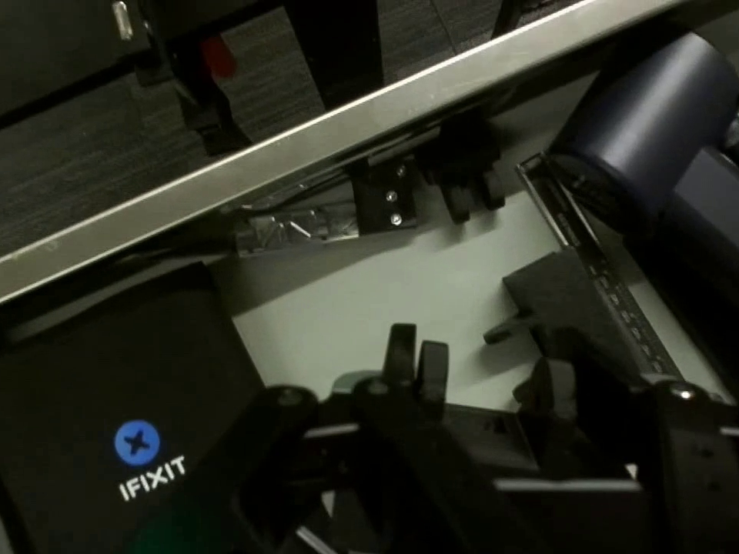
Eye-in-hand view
**Can you tell how far the point at x=365, y=187 is from the camera? Roughly is fine.**
11 inches

**Guess how far the black bracket located at x=566, y=296 is from the lens. Roughly is fine.**
10 inches

**depth from camera for the point at x=225, y=508
Roughly is fine.**
4 inches

**Does the point at x=312, y=328 appear closer to the camera than the point at x=374, y=59 in this picture? Write 1 for yes and 0 for no.**
1

**Guess how far the black box located at x=95, y=385 is from the lens. Roughly is fine.**
11 inches

